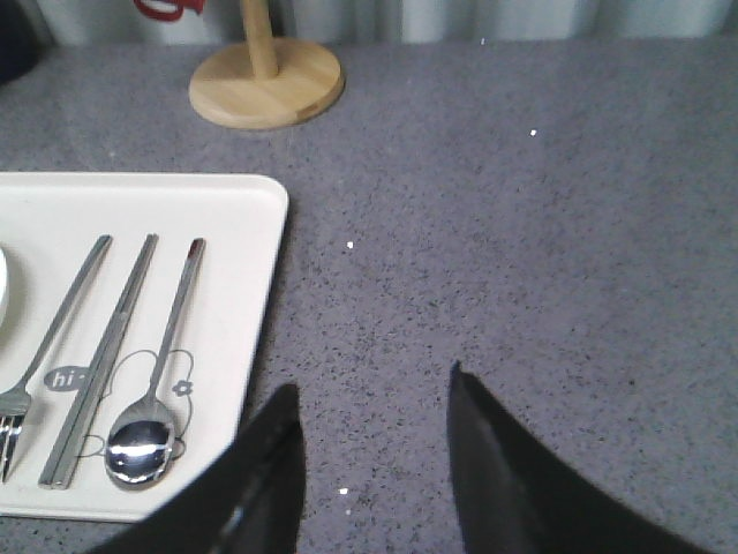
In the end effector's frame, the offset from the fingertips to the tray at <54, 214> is 9.8 inches left, 2.0 inches down and 13.1 inches forward.
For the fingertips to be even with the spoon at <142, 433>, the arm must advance 6.4 inches.
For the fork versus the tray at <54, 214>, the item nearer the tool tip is the fork.
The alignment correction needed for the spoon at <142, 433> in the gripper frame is 5.0 inches left and 4.9 inches down.
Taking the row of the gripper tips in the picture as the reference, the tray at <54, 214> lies above it.
